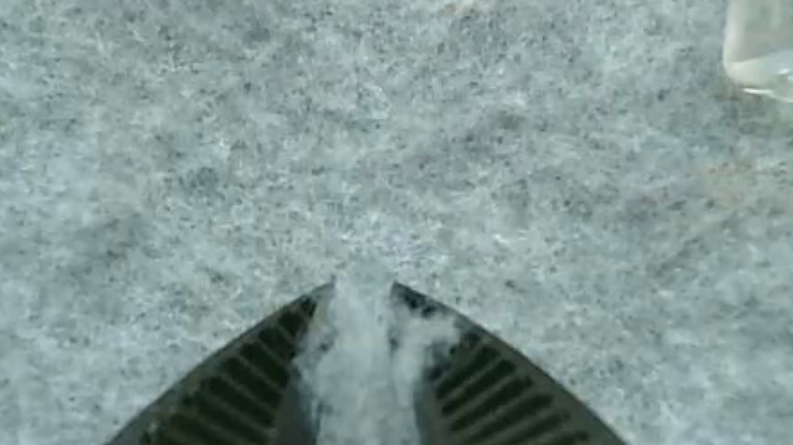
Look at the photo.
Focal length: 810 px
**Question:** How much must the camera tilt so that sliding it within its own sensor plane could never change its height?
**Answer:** around 2°

